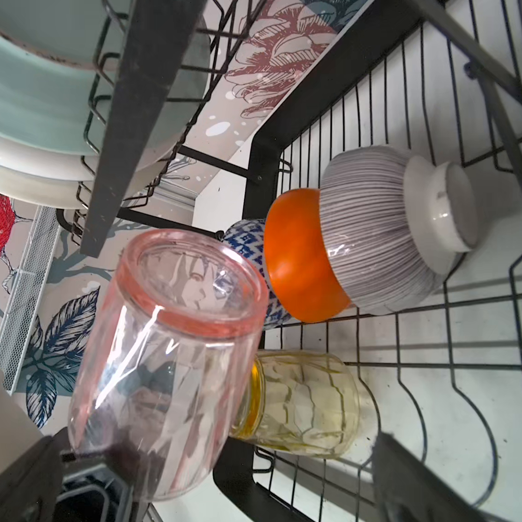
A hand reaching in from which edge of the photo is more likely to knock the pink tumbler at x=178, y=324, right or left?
Left
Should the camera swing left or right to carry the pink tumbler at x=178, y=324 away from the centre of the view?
Right
